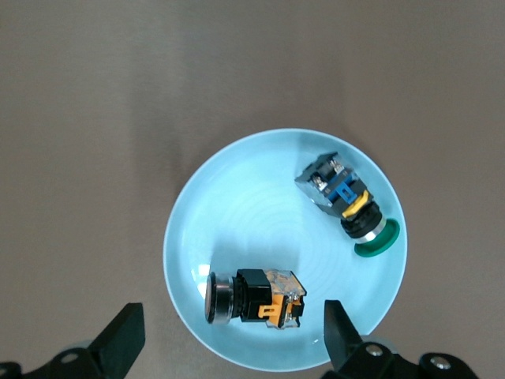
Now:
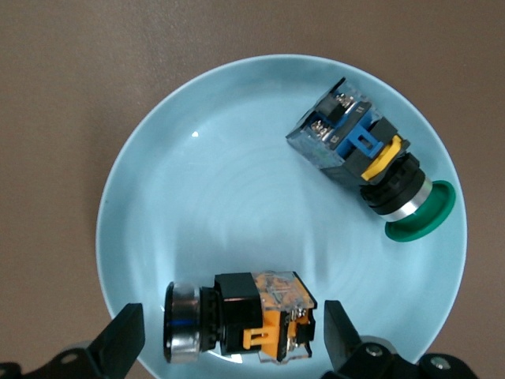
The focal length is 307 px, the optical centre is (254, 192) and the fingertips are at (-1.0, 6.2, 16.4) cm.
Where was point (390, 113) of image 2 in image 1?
[363, 171]
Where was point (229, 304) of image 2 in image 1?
[251, 289]
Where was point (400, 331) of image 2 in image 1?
[358, 315]
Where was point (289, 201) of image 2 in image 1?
[292, 223]
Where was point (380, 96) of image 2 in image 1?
[358, 160]
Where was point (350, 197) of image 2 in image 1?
[333, 223]
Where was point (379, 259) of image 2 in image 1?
[348, 267]
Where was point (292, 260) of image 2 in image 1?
[289, 263]
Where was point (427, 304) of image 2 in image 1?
[377, 299]
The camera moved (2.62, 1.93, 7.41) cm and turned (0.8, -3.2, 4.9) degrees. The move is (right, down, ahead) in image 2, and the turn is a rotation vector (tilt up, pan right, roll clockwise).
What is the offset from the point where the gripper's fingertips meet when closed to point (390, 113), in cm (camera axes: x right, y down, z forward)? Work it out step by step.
Same point in image 1: (363, 171)
Lens distortion: small
With the camera's turn undone = (363, 171) rotated by (-0.8, 3.2, -4.9) degrees = (380, 165)
Parallax in y = 165 - 113 = 52 px
Pixels from centre = 165 - 192 = -27 px
Depth = (focal length * move down - pixels from centre * move ahead) / parallax = (307 * 1.93 - (-27) * 7.41) / 52 = (592.51 - (-200.07)) / 52 = 792.58 / 52 = 15.2 cm
Right of the camera = (x - centre x) * depth / focal length = (390 - 254) * 15.2 / 307 = 6.7 cm
Down from the camera = (y - centre y) * depth / focal length = (113 - 192) * 15.2 / 307 = -3.9 cm
From the fingertips = (right, down, depth) - fingertips = (6.7, -3.9, 15.2) - (-1.0, 6.2, 16.4) = (7.7, -10.1, -1.2) cm
Between the fingers? no
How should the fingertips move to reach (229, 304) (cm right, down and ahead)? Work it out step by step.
Same point in image 1: (251, 289)
Lens distortion: small
With the camera's turn undone = (251, 289) rotated by (-0.8, 3.2, -4.9) degrees = (277, 293)
Parallax in x = 277 - 229 = 48 px
Pixels from centre = 277 - 254 = 23 px
Depth = (focal length * move right - pixels from centre * move ahead) / parallax = (307 * 2.62 - 23 * 7.41) / 48 = (804.34 - 170.43) / 48 = 633.91 / 48 = 13.2 cm
Right of the camera = (x - centre x) * depth / focal length = (229 - 254) * 13.2 / 307 = -1.1 cm
Down from the camera = (y - centre y) * depth / focal length = (304 - 192) * 13.2 / 307 = 4.8 cm
From the fingertips = (right, down, depth) - fingertips = (-1.1, 4.8, 13.2) - (-1.0, 6.2, 16.4) = (-0.1, -1.4, -3.2) cm
Between the fingers? maybe
